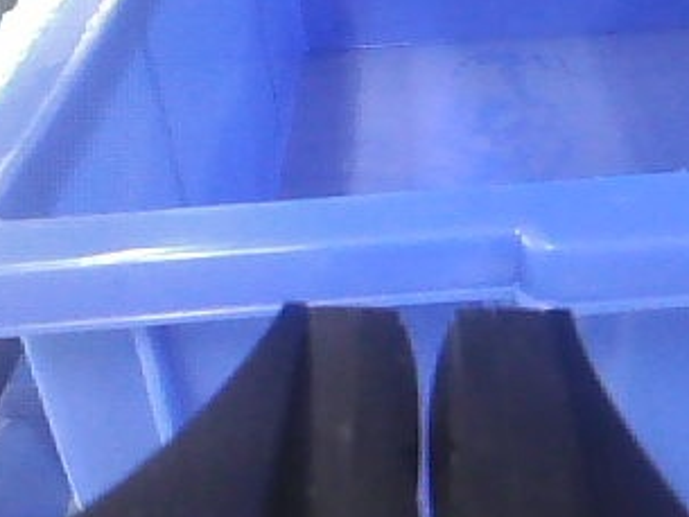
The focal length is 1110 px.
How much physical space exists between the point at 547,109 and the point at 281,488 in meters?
0.515

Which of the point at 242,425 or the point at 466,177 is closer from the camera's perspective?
the point at 242,425

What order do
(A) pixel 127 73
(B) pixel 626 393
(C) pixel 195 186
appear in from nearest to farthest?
(B) pixel 626 393, (A) pixel 127 73, (C) pixel 195 186

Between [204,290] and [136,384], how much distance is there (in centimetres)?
3.9

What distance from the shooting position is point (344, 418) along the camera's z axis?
0.321 ft

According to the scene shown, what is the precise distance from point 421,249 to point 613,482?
0.393 feet

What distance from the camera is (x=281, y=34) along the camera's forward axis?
575 mm

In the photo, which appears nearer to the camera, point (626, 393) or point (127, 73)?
point (626, 393)

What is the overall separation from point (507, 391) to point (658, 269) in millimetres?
115

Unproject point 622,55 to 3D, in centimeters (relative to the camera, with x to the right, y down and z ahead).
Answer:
(15.8, -11.6, 62.3)

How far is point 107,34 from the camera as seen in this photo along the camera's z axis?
11.63 inches

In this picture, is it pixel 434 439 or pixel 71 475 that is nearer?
pixel 434 439

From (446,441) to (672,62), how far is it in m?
0.560

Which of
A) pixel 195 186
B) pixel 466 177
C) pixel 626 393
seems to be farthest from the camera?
pixel 466 177

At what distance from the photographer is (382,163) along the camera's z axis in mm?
548

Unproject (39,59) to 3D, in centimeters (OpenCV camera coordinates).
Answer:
(-7.5, -4.9, 27.5)

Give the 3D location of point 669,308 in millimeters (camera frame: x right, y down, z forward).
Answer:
(61, 9, 210)

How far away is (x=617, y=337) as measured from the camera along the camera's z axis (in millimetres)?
224

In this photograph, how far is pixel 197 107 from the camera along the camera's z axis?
1.274 ft

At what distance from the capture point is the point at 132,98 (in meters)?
0.312

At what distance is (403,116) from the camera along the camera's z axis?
586 millimetres

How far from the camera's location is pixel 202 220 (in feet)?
0.707

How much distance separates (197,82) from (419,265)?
20.3 centimetres
